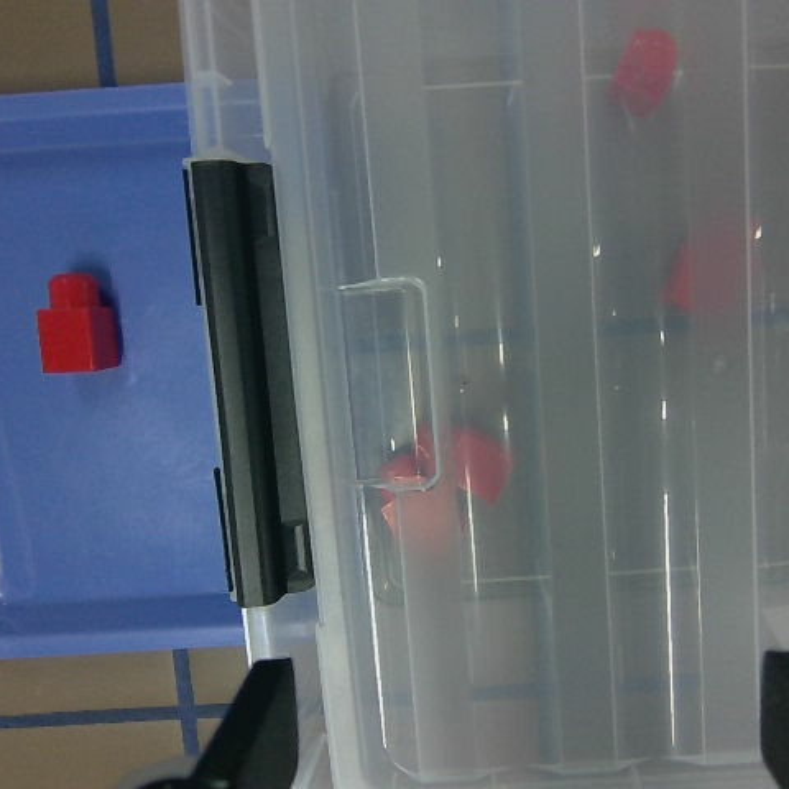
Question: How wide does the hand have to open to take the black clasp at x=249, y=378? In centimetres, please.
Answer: Around 2.9 centimetres.

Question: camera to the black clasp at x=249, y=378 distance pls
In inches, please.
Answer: Around 11.2 inches.

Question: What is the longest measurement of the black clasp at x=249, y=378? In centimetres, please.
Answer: Around 16.5 centimetres.

